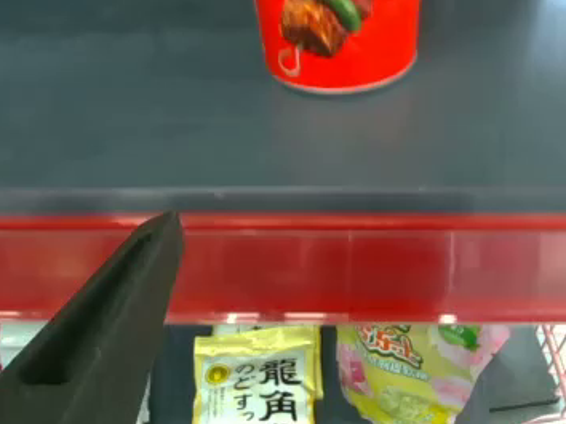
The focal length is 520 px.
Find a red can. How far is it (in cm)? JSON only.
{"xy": [336, 5], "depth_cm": 17.6}
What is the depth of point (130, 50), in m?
0.229
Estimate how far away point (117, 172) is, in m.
0.164
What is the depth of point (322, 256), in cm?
16.0
